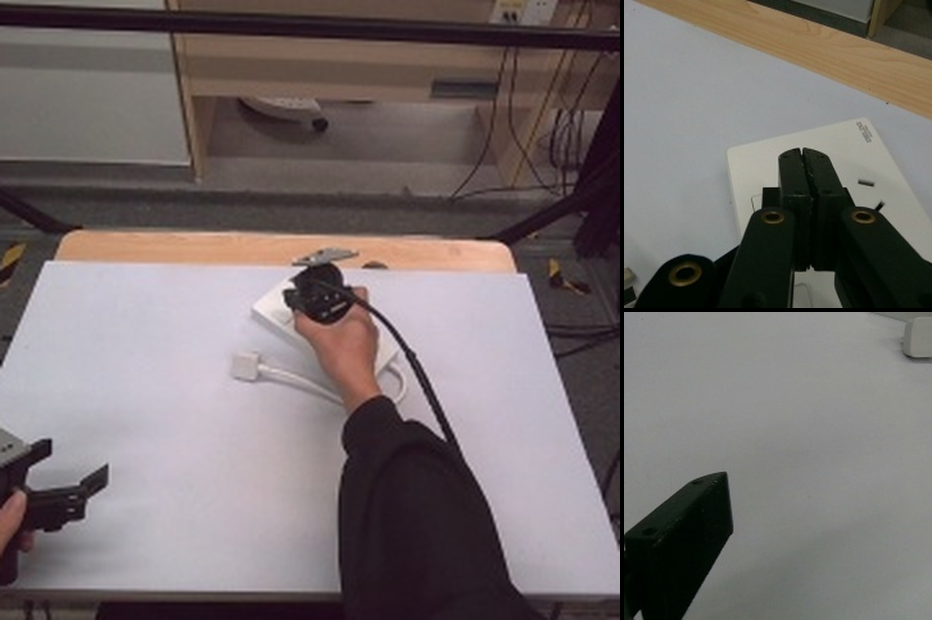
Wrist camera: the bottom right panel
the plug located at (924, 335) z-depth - 25.1 centimeters
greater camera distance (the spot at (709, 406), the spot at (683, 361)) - the spot at (683, 361)
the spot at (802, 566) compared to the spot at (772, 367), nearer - the spot at (802, 566)
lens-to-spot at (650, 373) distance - 23.3 centimeters
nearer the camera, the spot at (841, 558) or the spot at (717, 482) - the spot at (717, 482)
